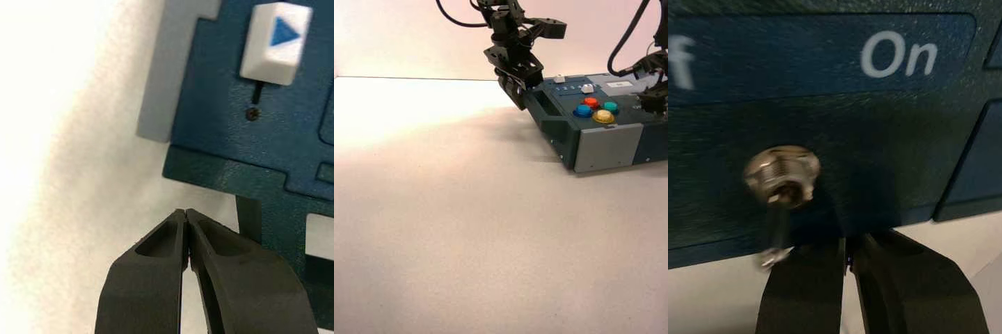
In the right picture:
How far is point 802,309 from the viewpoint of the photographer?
0.070 m

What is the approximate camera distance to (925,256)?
3.47 inches

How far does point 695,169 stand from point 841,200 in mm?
39

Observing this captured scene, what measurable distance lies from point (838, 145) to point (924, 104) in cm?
2.2

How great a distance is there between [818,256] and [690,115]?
0.052m

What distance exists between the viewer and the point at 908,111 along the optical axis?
0.072 meters

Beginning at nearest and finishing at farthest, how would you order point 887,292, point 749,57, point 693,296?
point 749,57, point 887,292, point 693,296

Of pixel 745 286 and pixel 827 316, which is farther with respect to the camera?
pixel 745 286

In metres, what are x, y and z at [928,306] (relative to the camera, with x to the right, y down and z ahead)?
(0.021, 0.032, 0.071)

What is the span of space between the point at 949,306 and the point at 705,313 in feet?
0.930

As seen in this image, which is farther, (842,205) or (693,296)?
(693,296)

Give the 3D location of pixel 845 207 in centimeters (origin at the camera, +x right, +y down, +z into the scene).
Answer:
(0.3, 1.2, 9.0)

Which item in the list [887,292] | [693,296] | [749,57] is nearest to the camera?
[749,57]

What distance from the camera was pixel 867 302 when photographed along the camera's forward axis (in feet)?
0.359

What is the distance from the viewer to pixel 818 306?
70mm

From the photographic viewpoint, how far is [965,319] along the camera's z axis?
0.071 meters

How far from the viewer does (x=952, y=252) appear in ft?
1.136

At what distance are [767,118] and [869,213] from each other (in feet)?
0.150

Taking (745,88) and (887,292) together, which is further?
(887,292)

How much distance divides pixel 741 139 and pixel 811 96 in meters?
0.018

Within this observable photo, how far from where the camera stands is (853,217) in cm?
9.4

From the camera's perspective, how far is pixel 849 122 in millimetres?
70

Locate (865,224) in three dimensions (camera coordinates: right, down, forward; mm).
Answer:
(9, 18, 98)
